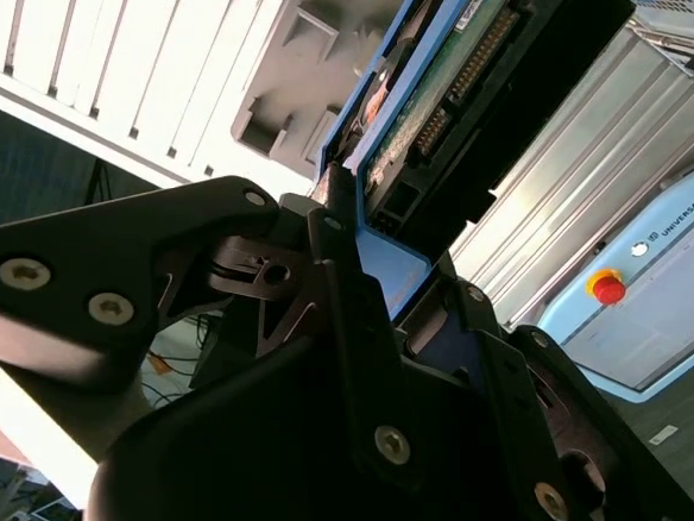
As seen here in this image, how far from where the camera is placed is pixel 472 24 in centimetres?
12.5

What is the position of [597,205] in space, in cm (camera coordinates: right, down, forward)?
(26.3, -5.8, 49.2)

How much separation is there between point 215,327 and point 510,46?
49.86 inches

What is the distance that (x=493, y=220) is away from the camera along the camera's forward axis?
0.503 metres

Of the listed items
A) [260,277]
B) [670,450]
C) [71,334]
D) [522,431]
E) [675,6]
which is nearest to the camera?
[71,334]

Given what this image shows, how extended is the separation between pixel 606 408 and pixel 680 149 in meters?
0.462

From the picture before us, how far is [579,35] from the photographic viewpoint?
0.114m

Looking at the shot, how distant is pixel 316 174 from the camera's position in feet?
0.748

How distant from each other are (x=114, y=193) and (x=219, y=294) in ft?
4.676

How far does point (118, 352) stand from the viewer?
0.066 m

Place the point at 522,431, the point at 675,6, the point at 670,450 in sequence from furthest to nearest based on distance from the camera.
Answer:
the point at 670,450, the point at 675,6, the point at 522,431

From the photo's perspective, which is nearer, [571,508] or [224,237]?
[571,508]

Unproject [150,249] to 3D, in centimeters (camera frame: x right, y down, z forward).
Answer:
(-3.5, -0.2, 8.3)

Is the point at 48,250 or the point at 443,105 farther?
the point at 443,105

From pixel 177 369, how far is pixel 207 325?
283 millimetres

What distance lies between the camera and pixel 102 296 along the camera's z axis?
7.1cm

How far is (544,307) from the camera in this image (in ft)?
1.737

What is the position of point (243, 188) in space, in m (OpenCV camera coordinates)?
(-0.025, -0.017, 0.112)

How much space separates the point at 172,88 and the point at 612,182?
0.444 metres

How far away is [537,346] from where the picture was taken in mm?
122

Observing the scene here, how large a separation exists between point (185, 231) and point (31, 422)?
0.041 meters

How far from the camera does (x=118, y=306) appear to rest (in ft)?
0.233

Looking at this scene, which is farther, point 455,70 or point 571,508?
point 455,70
